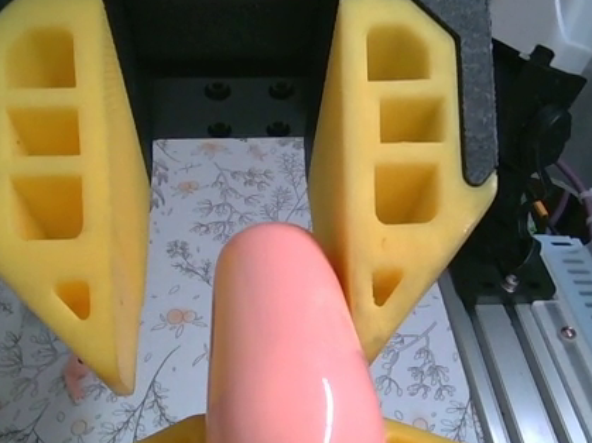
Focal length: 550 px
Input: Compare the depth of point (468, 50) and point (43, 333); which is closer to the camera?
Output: point (468, 50)
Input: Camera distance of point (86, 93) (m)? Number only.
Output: 0.086
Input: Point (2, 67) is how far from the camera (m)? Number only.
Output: 0.085
